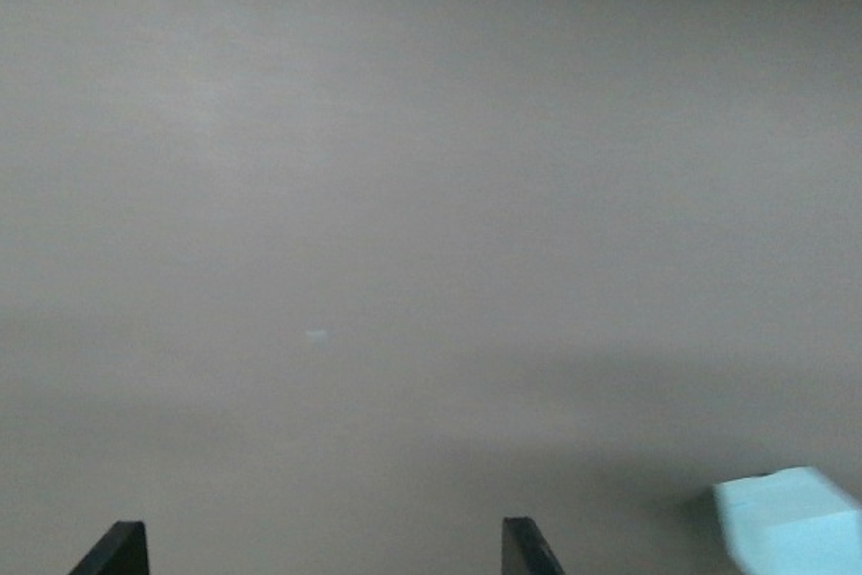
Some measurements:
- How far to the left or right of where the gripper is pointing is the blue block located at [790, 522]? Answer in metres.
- Right 0.278 metres.
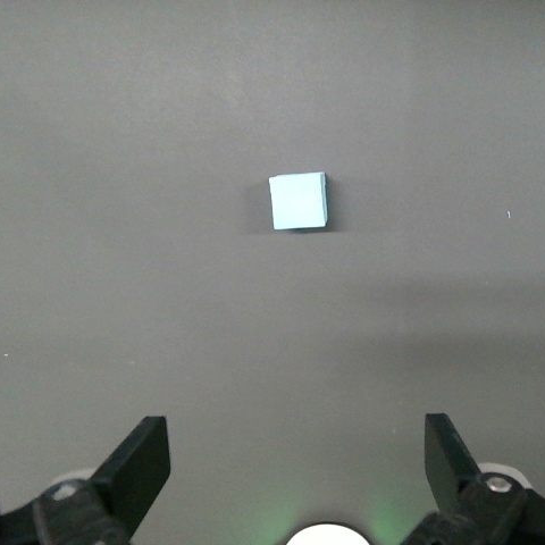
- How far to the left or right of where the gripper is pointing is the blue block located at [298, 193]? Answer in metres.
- Left 0.022 metres.
